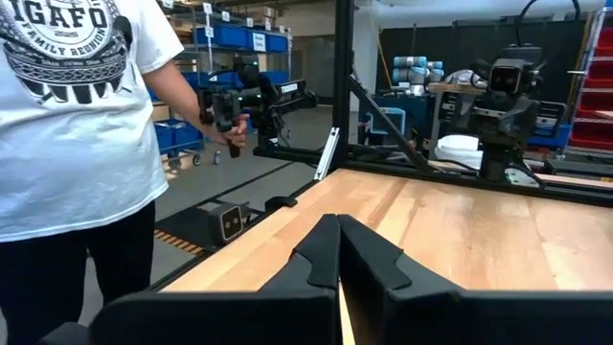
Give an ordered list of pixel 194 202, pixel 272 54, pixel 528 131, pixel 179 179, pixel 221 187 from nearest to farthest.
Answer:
1. pixel 528 131
2. pixel 194 202
3. pixel 221 187
4. pixel 179 179
5. pixel 272 54

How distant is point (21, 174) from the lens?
0.56 m

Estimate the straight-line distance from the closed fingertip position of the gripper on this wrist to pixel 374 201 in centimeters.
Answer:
52.0

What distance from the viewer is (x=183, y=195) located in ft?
9.03

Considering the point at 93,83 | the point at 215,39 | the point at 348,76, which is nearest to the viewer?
the point at 93,83

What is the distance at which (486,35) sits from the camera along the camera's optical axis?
4000mm

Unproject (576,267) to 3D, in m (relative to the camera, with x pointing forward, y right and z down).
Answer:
(0.404, 0.352, 0.123)

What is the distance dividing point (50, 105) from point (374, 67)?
4.98m

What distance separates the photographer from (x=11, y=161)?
0.55 metres

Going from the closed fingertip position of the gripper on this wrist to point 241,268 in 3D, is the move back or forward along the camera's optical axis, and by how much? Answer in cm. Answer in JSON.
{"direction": "forward", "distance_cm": 29.7}

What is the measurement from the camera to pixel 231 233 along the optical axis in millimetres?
466

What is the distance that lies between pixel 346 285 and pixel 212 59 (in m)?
4.09

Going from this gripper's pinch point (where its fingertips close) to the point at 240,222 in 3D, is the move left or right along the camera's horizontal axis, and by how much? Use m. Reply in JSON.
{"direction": "left", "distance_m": 0.116}

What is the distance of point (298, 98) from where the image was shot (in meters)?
0.86

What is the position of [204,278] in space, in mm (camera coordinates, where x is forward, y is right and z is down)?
(387, -129, 130)

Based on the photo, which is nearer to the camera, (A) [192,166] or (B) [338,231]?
(B) [338,231]

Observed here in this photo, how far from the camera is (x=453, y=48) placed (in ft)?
13.94

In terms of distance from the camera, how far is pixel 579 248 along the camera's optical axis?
44.9cm

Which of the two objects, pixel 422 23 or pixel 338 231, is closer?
pixel 338 231

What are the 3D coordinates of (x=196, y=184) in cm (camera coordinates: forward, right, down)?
(301.9, -108.0, 9.8)

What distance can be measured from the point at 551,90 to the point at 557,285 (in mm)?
3968

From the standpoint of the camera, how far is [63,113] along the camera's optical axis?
56.8cm

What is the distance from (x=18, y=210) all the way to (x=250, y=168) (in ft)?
9.70

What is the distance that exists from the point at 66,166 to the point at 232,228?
15.15 inches

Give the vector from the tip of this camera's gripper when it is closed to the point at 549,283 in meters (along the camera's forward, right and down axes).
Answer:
(0.266, 0.284, 0.114)

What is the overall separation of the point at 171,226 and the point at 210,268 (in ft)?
6.62

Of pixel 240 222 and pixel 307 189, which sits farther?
pixel 307 189
